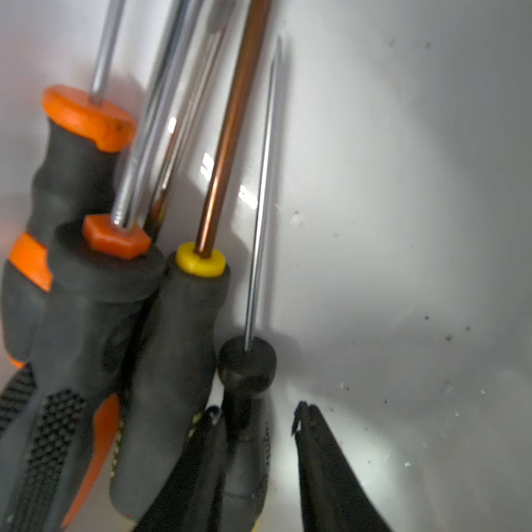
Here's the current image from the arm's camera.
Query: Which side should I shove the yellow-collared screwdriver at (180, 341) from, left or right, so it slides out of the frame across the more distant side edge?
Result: left
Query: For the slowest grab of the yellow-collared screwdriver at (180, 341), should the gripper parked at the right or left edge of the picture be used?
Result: right
